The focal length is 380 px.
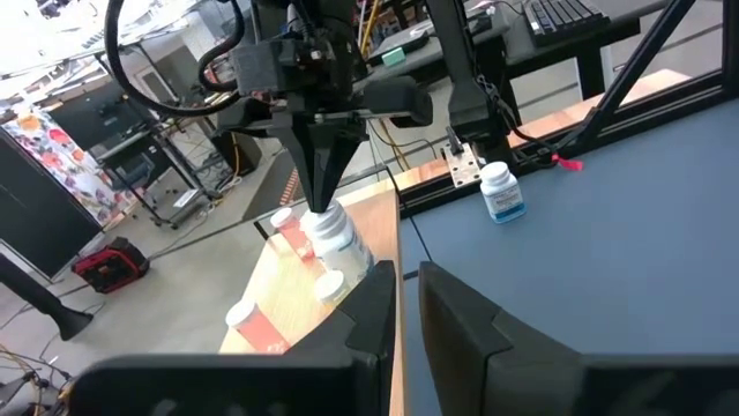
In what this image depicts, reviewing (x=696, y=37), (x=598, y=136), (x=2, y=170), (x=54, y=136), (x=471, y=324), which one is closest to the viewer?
(x=471, y=324)

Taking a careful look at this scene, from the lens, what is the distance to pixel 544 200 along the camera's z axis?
22.20 inches

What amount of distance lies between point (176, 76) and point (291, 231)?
16.176 ft

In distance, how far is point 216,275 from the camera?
275.5cm

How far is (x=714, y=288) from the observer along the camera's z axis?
1.175 feet

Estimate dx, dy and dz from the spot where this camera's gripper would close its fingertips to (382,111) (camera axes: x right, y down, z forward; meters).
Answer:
(-0.003, -0.092, 0.165)

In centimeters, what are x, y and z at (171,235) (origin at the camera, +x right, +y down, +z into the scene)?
(-209.1, 24.6, 386.2)

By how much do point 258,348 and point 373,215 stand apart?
0.666ft

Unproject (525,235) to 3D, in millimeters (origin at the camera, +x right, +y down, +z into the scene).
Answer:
(215, 33, 525)

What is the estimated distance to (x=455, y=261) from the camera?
0.545 metres

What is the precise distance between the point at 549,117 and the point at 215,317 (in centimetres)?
223.6

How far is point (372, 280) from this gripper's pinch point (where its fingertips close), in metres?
0.022

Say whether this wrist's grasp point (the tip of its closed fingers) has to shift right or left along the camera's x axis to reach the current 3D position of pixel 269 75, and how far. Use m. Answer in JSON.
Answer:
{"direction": "left", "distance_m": 0.080}

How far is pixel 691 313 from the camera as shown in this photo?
349mm

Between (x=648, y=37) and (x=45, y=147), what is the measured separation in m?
5.132

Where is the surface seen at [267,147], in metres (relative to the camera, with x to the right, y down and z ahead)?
(-1.277, -0.776, 4.524)

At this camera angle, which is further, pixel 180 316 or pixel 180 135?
pixel 180 135

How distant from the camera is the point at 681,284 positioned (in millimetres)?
373

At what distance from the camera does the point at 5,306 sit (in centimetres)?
352.5

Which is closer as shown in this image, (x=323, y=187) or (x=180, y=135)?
(x=323, y=187)

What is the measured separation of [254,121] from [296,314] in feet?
0.614

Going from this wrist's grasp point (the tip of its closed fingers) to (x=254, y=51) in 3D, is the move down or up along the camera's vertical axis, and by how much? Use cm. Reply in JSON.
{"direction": "up", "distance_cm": 12.7}

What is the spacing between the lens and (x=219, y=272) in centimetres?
277.0

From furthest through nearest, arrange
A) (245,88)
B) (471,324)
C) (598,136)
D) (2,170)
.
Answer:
(2,170) → (598,136) → (245,88) → (471,324)

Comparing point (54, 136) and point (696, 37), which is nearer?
point (696, 37)

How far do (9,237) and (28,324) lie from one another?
2.753 ft

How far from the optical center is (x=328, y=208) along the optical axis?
328 millimetres
